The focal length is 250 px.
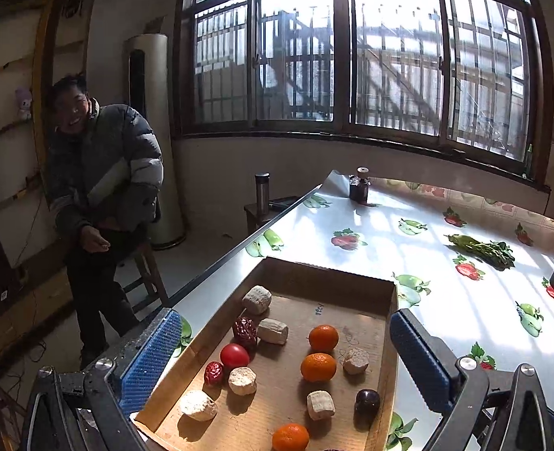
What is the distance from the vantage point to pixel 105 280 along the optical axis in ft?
2.51

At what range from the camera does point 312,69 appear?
133.1cm

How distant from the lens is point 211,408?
181 millimetres

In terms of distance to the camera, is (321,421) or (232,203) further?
(232,203)

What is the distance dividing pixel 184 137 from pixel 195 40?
866 millimetres

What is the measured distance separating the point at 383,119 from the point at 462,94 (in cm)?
52.8

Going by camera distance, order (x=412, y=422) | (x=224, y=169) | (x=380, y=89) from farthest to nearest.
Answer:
(x=224, y=169) > (x=380, y=89) > (x=412, y=422)

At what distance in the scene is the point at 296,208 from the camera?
58.5 centimetres

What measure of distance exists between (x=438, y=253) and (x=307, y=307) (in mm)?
318

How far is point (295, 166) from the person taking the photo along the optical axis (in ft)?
4.88

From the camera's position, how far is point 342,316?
0.30 meters

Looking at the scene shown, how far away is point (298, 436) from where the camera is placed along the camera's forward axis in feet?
0.48

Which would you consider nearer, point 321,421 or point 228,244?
point 321,421

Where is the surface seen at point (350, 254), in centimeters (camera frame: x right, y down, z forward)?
(13.6, 5.4, 44.4)

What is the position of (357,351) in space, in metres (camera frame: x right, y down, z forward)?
(0.087, 0.137, 0.235)

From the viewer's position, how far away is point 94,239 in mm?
683

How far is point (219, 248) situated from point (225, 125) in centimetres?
94.2

